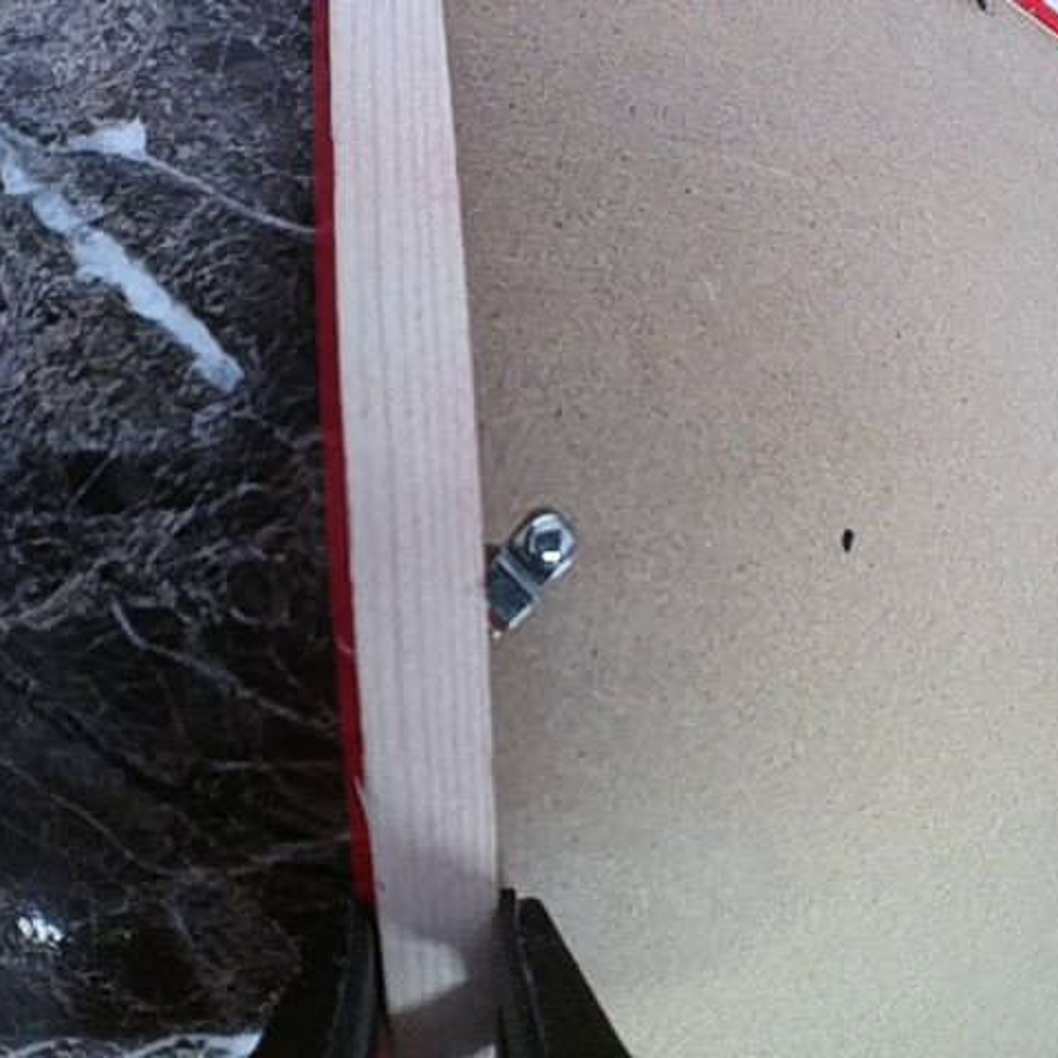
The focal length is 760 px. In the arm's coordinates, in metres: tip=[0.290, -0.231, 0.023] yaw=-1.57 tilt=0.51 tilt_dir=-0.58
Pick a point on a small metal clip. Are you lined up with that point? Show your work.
Small metal clip: pixel (538, 552)
Where the gripper would land: (437, 932)
Gap right in the image ≈ 0.013 m
Gap up in the image ≈ 0.051 m
Image right, in the arm's axes = (cos(yaw), sin(yaw)) = (cos(-1.57), sin(-1.57)) = (0.001, -1.000)
Image up, in the arm's axes = (-sin(yaw), cos(yaw)) = (1.000, 0.001)
Move = gap right * image right + gap up * image up = 0.013 * (0.001, -1.000) + 0.051 * (1.000, 0.001) = (0.051, -0.013) m
New position = tip + move = (0.290, -0.231) + (0.051, -0.013) = (0.341, -0.244) m
Length of the move = sqrt(0.051^2 + (-0.013)^2) = 0.053 m
Lined up (within 0.02 m)? 0.053 >= 0.02, so no
